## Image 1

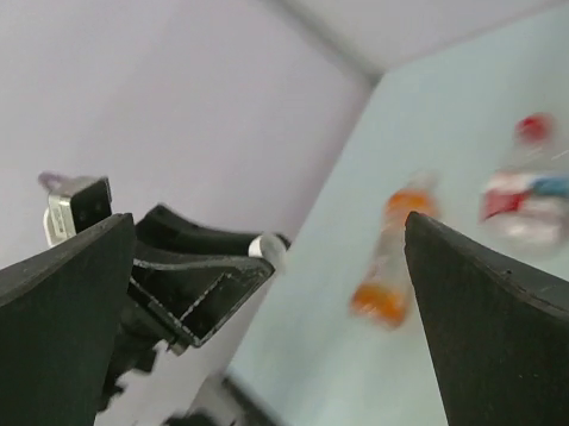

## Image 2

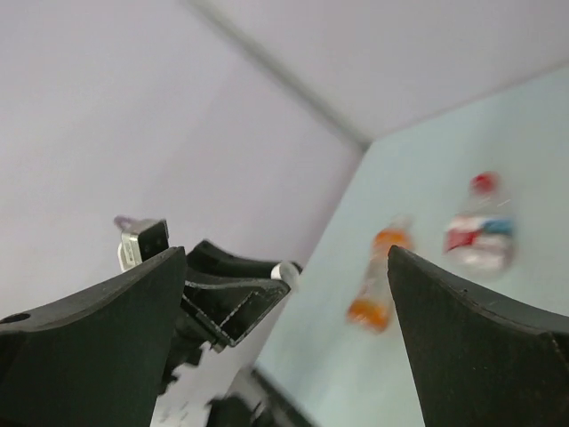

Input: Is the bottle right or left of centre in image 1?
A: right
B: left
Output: A: right
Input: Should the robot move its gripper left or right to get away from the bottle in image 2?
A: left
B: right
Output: A: left
